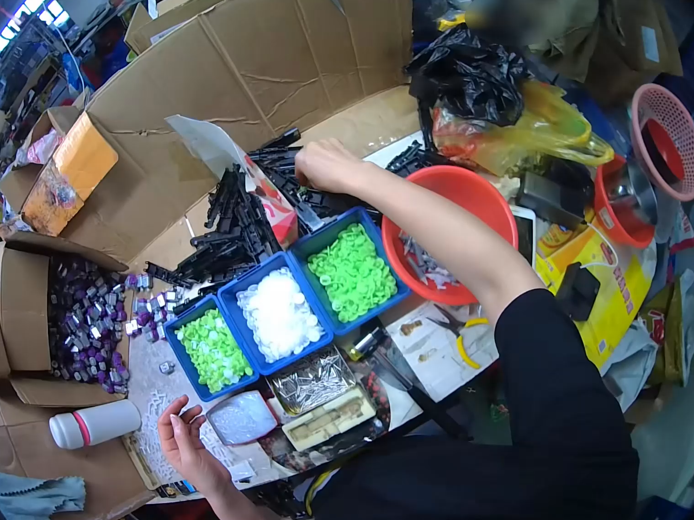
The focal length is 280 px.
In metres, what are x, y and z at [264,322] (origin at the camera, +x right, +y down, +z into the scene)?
(-0.120, 0.091, 0.389)

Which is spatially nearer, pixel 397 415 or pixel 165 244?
pixel 397 415

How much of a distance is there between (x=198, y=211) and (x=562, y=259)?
0.669 meters

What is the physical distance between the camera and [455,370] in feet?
1.244

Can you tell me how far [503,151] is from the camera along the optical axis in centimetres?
32.2

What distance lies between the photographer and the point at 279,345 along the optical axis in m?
0.377

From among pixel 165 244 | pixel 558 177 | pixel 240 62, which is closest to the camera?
pixel 240 62

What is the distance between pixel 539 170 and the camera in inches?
16.17

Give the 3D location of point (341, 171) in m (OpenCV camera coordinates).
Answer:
(-0.007, -0.107, 0.327)

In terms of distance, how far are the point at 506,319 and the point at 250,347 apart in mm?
322

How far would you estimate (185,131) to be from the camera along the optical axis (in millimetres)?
329

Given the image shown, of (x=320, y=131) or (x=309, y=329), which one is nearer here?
(x=309, y=329)

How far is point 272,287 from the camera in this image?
0.387 meters

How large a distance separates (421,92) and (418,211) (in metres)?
0.341

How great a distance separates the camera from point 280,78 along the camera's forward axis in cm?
37.7

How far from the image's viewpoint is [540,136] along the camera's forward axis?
0.984 feet

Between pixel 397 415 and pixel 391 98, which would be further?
pixel 391 98

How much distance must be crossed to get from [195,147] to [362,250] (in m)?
0.323

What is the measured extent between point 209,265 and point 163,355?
8.17 inches

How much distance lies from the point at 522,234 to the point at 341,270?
1.376 feet

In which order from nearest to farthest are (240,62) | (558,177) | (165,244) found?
1. (240,62)
2. (558,177)
3. (165,244)

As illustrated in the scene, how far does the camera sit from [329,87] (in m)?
0.432

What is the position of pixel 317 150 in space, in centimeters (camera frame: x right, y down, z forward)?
(-3.8, -14.3, 34.5)
